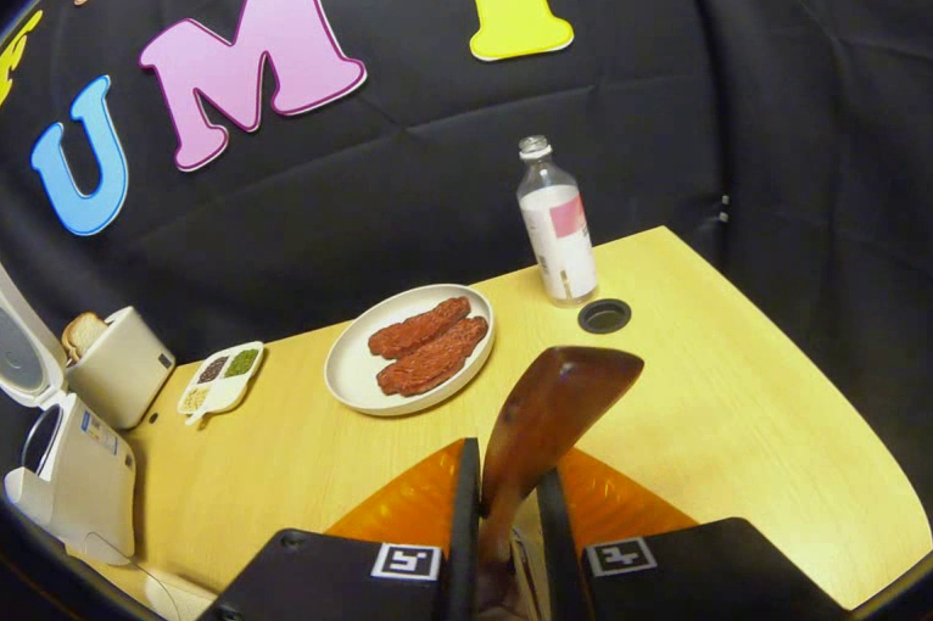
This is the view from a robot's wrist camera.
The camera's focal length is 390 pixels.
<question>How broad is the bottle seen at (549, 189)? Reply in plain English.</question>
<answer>Maybe 0.061 m.</answer>
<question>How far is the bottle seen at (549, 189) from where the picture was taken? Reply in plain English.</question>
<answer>The bottle seen at (549, 189) sits about 0.368 m away.</answer>
